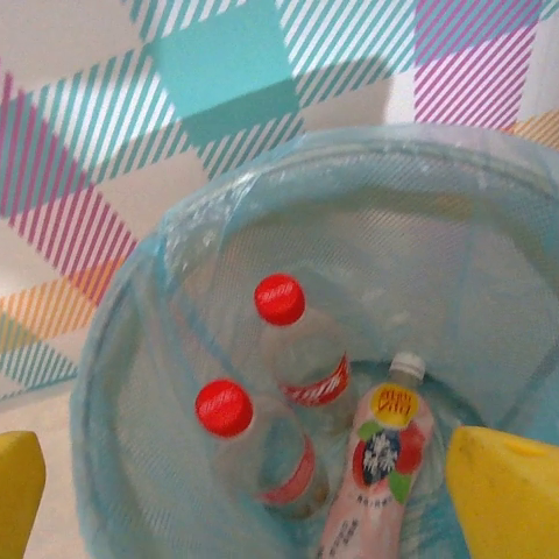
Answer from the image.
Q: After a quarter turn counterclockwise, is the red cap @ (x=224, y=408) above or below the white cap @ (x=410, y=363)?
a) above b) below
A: b) below
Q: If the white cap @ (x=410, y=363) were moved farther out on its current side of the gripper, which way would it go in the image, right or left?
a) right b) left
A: a) right
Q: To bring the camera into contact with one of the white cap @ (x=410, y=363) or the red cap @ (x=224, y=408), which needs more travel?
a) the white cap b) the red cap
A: a) the white cap
